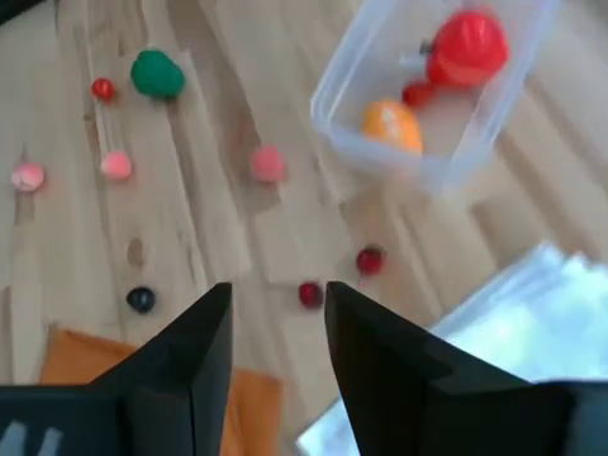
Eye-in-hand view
Which image half, left or right, should the arm drop a lid in so it is on the other side from the part of the orange cloth at (80, 354)?
=> right
As seen from the camera, a string stretched from the gripper to the orange toy fruit at (390, 120) would run in which direction, right or left?
=> right
Coming at the orange toy fruit at (390, 120) from the side nearest the gripper: is that from the right or left in the image?
=> left
